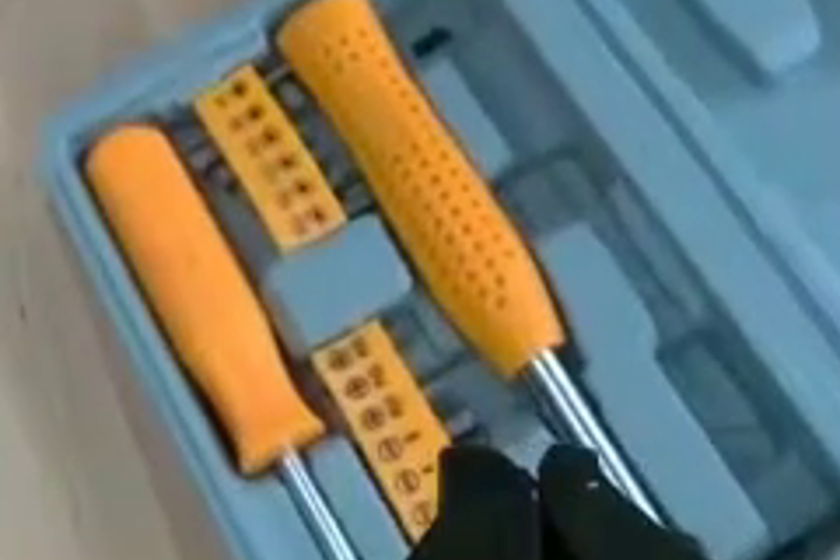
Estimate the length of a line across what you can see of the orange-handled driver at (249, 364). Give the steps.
Real size: about 1.9 cm
Opposite edges: (201, 390), (279, 350)
Size in the image = sqrt((279 - 201)^2 + (390 - 350)^2) = 88 px
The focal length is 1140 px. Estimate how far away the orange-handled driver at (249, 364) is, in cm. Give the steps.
Distance = focal length * real size / size in the image = 1140 * 1.9 / 88 = 24.6 cm
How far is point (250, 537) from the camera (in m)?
0.232
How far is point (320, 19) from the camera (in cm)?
26.3
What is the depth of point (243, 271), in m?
0.258
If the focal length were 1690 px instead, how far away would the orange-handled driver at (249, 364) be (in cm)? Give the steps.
Distance = focal length * real size / size in the image = 1690 * 1.9 / 88 = 36.5 cm
